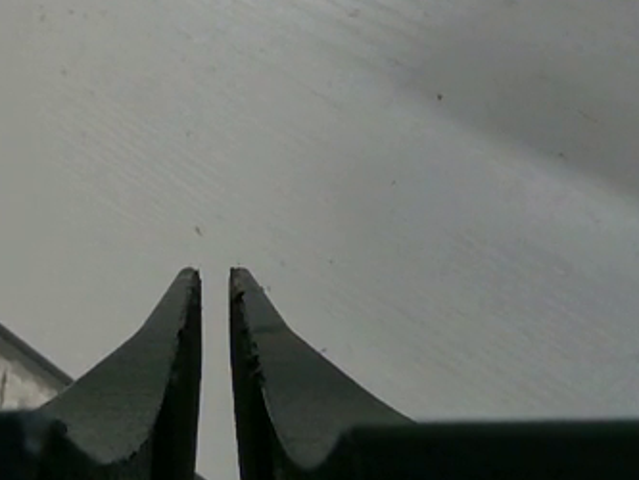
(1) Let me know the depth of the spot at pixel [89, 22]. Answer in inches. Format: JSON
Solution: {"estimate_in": 9.6}
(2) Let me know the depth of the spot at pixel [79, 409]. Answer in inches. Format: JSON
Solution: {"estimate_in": 3.2}
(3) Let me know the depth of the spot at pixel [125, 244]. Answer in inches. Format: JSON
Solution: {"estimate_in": 11.2}
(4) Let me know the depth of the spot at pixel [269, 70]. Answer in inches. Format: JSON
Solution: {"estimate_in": 8.8}
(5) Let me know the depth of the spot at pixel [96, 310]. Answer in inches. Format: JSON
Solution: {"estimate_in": 12.1}
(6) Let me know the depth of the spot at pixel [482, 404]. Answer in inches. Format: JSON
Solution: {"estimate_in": 9.6}
